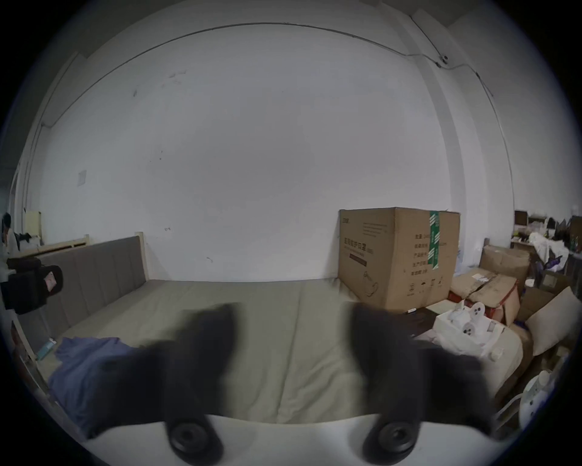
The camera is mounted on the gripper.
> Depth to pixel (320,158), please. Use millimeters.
1141 mm, roughly.
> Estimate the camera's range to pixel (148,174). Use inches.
It's roughly 39.2 in from the lens.
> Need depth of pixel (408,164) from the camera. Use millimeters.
About 1213 mm from the camera.
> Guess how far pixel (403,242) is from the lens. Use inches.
It's about 24.1 in away.
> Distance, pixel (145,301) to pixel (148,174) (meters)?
Just about 0.941 m.
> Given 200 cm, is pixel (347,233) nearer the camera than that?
Yep.
